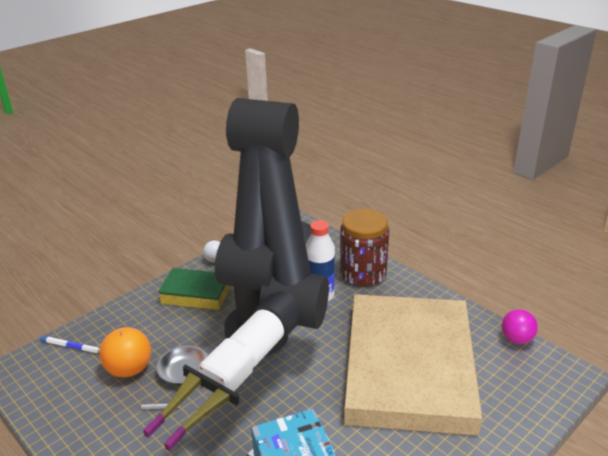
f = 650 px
What's the straight distance from the box located at (412, 366) over to the jar located at (364, 247)? [inches]
Answer: 9.8 inches.
What is the distance between the camera and the box located at (412, 366)? [inches]
Answer: 38.4 inches.
Next: the point at (557, 41) or the sponge located at (192, 289), which is closer to the camera?
Answer: The sponge located at (192, 289).
